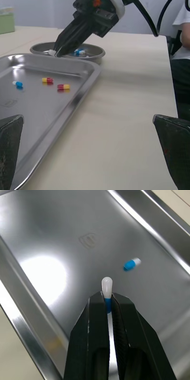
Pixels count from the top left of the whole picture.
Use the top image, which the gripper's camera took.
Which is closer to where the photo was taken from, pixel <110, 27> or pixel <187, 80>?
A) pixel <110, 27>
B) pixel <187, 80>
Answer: A)
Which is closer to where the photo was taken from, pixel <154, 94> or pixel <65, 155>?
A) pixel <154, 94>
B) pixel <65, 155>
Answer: B)
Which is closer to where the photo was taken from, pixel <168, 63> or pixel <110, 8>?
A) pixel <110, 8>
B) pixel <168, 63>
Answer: A)
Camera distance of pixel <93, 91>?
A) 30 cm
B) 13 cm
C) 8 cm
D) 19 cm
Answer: A)
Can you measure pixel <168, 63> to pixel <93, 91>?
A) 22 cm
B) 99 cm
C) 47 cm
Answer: A)
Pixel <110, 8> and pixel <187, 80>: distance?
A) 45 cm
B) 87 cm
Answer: B)
